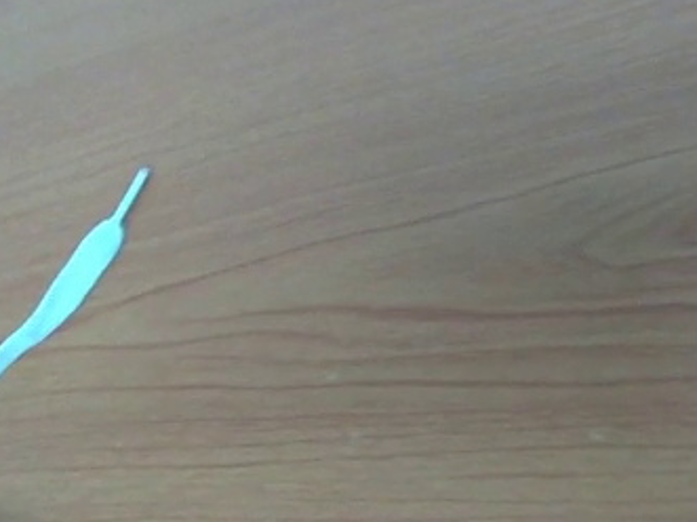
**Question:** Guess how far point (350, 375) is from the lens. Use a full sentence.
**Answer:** Point (350, 375) appears at a camera distance of 8.5 inches.

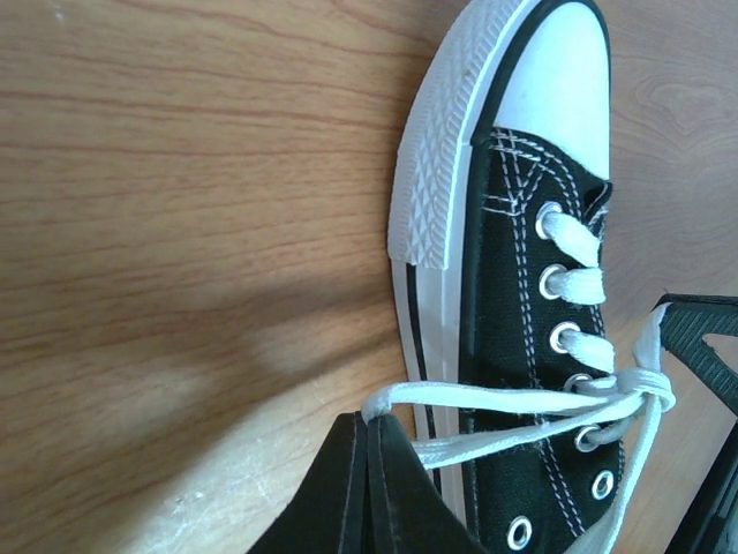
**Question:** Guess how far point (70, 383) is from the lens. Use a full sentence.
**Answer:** Point (70, 383) appears at a camera distance of 3.2 inches.

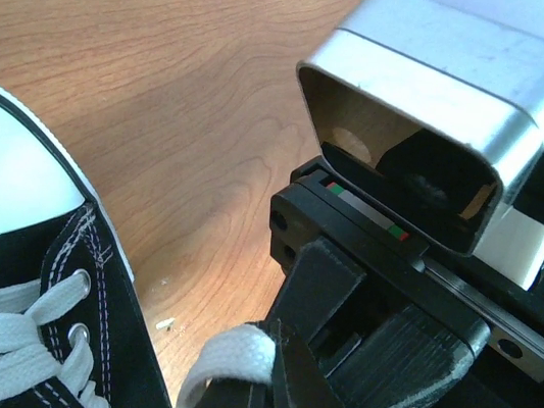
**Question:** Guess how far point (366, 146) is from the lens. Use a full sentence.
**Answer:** Point (366, 146) appears at a camera distance of 3.2 inches.

